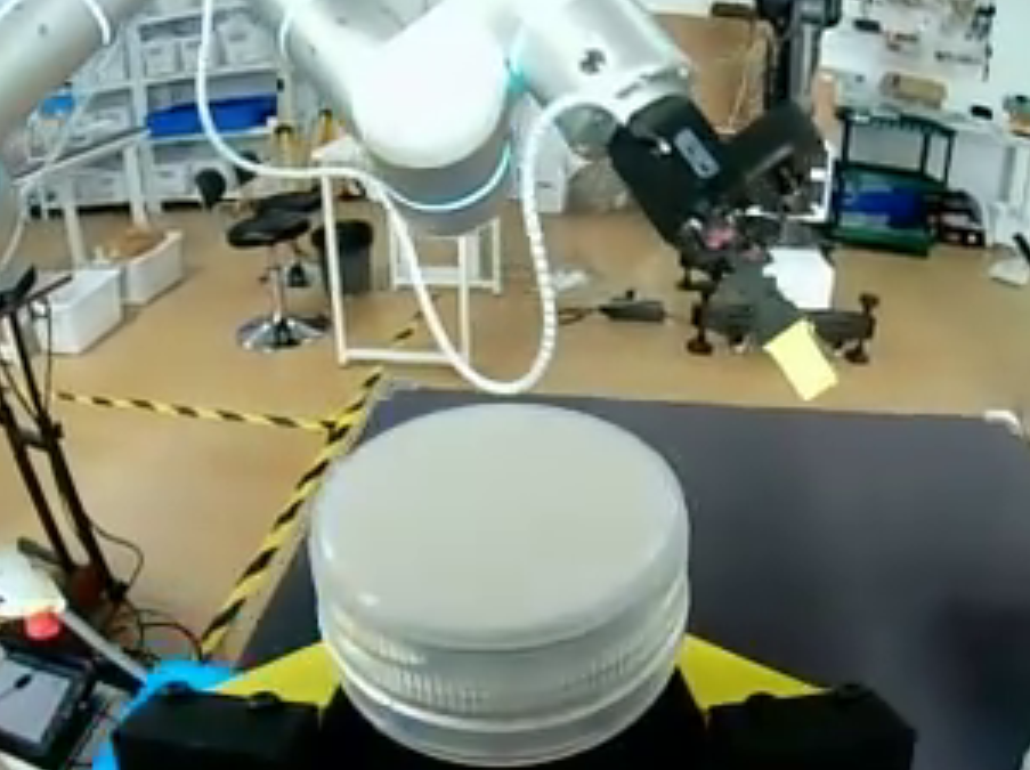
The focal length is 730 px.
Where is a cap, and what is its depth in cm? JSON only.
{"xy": [497, 545], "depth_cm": 7.5}
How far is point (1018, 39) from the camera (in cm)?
356.4
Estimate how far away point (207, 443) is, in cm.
196.3
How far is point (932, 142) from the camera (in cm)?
377.4
